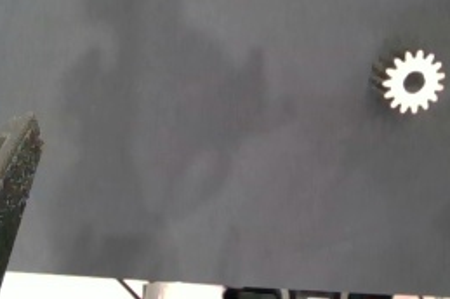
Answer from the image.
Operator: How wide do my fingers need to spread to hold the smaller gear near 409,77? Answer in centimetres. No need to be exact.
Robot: 4
